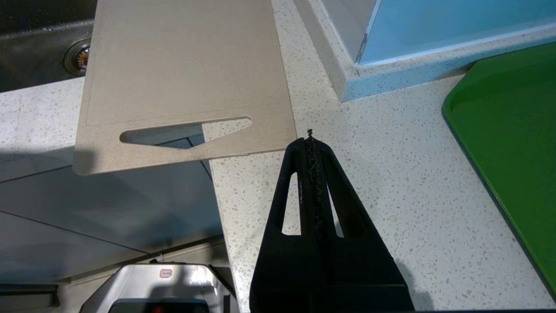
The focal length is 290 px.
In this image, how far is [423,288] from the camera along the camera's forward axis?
26.7 centimetres

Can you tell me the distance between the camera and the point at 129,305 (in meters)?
0.83

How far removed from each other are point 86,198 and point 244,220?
0.35 metres

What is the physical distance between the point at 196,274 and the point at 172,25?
71.9cm

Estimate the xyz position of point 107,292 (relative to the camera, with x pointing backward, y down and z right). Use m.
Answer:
(-0.847, 0.401, -0.503)

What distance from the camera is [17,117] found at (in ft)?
1.14

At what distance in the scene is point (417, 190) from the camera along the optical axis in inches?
12.19

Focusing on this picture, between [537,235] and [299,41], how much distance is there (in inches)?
13.74

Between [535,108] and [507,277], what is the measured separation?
219 millimetres

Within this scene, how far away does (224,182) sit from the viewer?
31.3 centimetres

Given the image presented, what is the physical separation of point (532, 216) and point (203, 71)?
0.41 metres

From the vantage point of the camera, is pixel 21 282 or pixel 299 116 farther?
pixel 21 282

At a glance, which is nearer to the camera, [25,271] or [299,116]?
[299,116]

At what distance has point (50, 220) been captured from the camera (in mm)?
537

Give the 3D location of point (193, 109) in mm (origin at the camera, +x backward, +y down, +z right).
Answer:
(-350, -57, -103)

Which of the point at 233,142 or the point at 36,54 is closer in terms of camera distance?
the point at 233,142

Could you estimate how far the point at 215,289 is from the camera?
33.48 inches

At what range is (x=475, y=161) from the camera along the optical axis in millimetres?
313

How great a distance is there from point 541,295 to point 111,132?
47.2 centimetres

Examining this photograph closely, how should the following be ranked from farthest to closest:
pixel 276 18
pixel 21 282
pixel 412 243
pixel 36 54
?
pixel 21 282, pixel 36 54, pixel 276 18, pixel 412 243

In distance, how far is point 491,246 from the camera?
0.929ft

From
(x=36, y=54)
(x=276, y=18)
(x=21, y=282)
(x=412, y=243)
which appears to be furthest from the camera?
(x=21, y=282)

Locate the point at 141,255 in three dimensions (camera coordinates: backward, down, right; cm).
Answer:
(-101.5, 34.7, -48.3)
